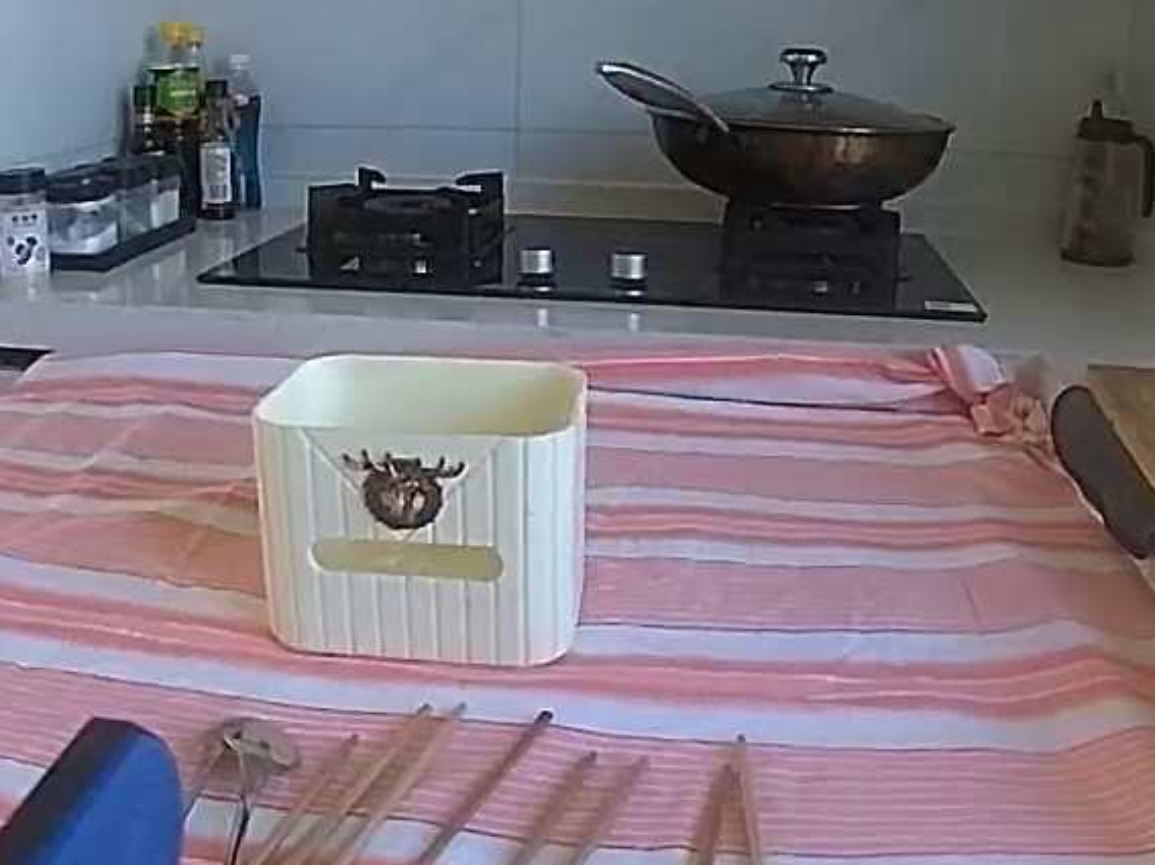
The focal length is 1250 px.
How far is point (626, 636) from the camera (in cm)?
65.1
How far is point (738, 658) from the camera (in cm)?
63.0
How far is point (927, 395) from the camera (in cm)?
101.2
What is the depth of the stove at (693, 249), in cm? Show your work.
True size ≈ 68.7 cm
Edges: (303, 226), (948, 265)
Apparent size = √((948 − 303)² + (265 − 226)²) = 646 px
Depth = focal length × true size ÷ apparent size = 1250 × 68.7 ÷ 646 = 132.9 cm
